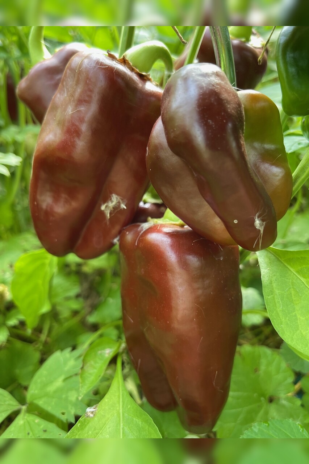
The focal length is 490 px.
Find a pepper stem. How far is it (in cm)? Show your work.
Location: (223, 51)
Opposite edges: (216, 26), (233, 86)
Size in pixels = sqrt((233 - 216)^2 + (86 - 26)^2) = 62 px
Actual size: about 2.8 cm
Distance from the camera = focal length * actual size / size in pixels = 490 * 2.8 / 62 = 22.1 cm
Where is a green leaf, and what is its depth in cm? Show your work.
Location: (115, 416)
Opposite edges: (70, 430), (145, 412)
Size in pixels = sqrt((145 - 70)^2 + (430 - 412)^2) = 77 px
Actual size: about 4.2 cm
Distance from the camera = focal length * actual size / size in pixels = 490 * 4.2 / 77 = 26.7 cm
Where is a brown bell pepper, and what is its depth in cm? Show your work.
Location: (180, 319)
Opposite edges: (165, 224), (199, 432)
Size in pixels = sqrt((199 - 165)^2 + (432 - 224)^2) = 211 px
Actual size: about 10.7 cm
Distance from the camera = focal length * actual size / size in pixels = 490 * 10.7 / 211 = 24.8 cm
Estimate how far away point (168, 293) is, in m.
0.245
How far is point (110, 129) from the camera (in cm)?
25.7
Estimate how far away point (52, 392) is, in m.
0.293
